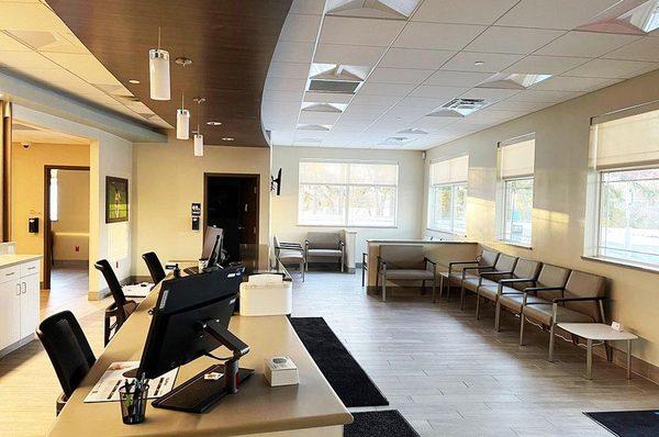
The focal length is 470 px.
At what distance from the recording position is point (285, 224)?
37.9 ft

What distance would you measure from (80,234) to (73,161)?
272 centimetres

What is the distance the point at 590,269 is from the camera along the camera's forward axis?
5406mm

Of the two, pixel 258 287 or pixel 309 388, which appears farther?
pixel 258 287

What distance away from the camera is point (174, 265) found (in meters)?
5.01

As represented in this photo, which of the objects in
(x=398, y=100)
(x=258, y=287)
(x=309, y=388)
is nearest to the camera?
(x=309, y=388)

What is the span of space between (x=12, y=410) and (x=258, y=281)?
7.29ft

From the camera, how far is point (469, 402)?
12.5 feet

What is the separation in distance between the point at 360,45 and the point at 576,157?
325 centimetres

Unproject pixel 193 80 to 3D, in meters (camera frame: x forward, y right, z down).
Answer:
(4.04, -1.17, -1.19)

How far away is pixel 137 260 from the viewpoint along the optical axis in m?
8.82

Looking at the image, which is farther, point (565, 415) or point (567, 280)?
point (567, 280)

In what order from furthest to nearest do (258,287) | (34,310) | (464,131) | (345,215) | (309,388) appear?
(345,215) > (464,131) > (34,310) > (258,287) > (309,388)

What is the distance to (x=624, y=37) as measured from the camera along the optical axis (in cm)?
375

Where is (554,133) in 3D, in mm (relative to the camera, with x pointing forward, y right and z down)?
(6180, 2974, -1127)

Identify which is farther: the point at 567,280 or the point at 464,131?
the point at 464,131

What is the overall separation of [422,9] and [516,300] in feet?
12.5

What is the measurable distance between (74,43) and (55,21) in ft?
1.62

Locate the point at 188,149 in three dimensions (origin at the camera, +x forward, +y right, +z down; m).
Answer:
(8.84, -2.67, -1.30)

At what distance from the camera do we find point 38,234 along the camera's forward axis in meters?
8.56

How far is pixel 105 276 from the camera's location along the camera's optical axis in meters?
3.91

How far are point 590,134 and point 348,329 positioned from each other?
371cm

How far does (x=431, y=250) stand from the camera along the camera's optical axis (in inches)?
337
